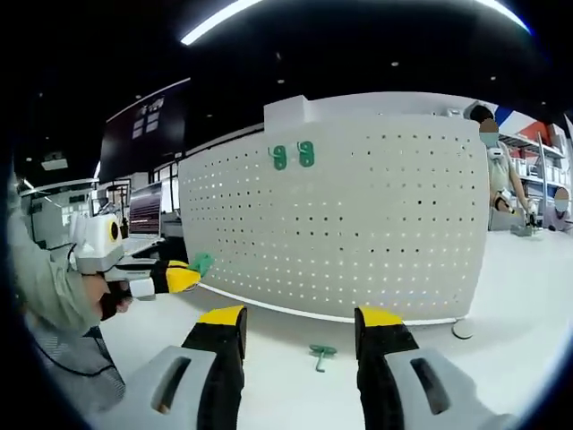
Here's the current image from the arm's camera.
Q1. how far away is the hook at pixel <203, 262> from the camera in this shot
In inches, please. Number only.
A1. 8.6

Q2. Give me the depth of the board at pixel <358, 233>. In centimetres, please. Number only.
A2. 29.3

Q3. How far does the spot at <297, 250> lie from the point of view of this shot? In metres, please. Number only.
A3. 0.342

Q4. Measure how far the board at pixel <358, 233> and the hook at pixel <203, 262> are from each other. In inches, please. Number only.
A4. 9.2

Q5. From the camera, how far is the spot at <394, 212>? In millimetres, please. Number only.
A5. 265

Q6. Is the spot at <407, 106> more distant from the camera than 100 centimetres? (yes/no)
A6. Yes.

